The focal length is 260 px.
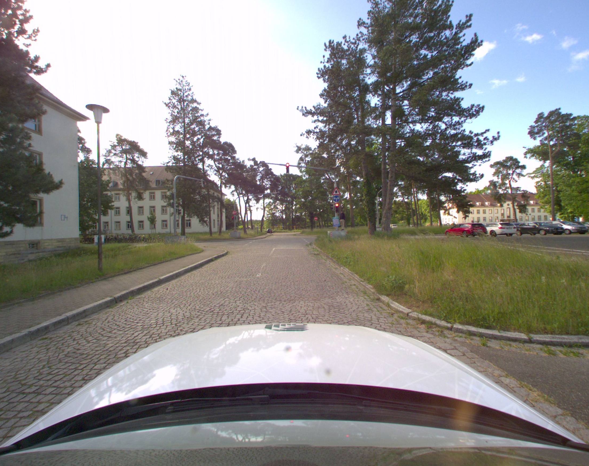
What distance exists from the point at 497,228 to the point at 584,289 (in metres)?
26.7

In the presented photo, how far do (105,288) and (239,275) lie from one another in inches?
146

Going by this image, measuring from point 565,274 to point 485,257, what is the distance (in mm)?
1451

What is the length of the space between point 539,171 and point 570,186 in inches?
334

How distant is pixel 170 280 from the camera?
858 centimetres

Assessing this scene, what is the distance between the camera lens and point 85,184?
108 feet

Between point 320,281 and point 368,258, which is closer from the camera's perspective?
point 320,281

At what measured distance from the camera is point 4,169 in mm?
8719

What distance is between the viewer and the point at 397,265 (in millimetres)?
7341

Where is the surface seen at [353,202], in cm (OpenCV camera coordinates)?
(957, -502, 4337)

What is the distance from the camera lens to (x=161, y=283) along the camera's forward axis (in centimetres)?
795

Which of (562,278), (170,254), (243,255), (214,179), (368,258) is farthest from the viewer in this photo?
(214,179)

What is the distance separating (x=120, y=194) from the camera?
2430 inches

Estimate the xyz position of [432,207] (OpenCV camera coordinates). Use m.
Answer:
(42.17, -7.77, 81.84)

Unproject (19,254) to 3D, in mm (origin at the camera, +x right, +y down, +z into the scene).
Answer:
(-19331, 1489, 17368)

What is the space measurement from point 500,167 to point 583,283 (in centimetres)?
9816

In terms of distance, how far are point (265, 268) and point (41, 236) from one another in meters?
20.7

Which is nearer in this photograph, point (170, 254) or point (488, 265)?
point (488, 265)

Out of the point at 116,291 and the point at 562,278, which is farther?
the point at 116,291

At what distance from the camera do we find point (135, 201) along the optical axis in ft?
203

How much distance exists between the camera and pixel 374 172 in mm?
26649

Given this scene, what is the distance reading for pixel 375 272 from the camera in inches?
293

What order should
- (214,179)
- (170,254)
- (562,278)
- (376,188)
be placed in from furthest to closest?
(376,188) → (214,179) → (170,254) → (562,278)
